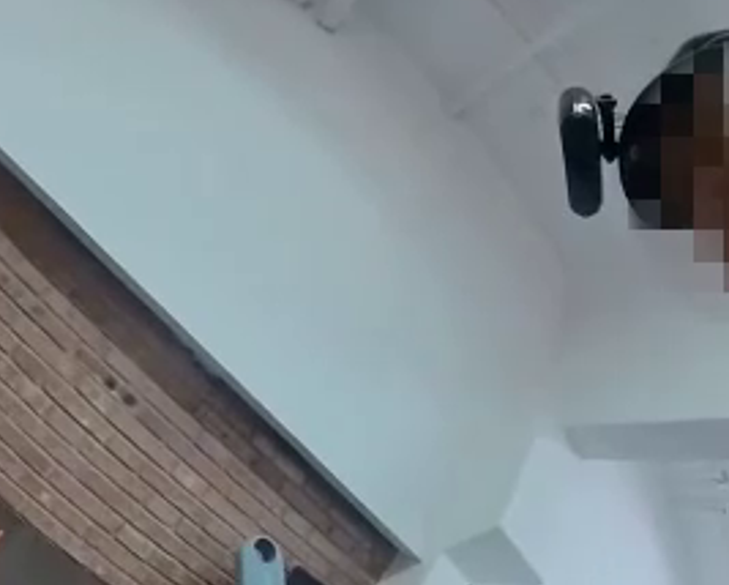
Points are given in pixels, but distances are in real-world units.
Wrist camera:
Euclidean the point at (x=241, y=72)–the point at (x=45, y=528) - 1.55 m
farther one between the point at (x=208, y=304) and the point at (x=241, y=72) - The point at (x=241, y=72)
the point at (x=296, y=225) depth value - 1.29 m
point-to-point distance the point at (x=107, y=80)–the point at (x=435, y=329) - 1.33 m
